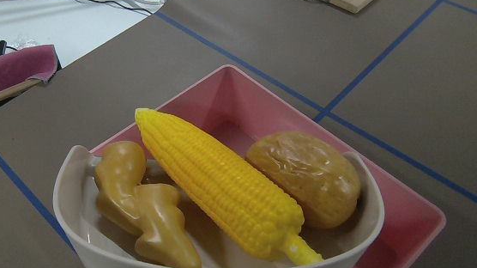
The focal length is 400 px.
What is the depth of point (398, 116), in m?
0.60
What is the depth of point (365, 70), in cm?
66.5
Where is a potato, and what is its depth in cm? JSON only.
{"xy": [300, 162], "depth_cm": 24.8}
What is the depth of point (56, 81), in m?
0.69
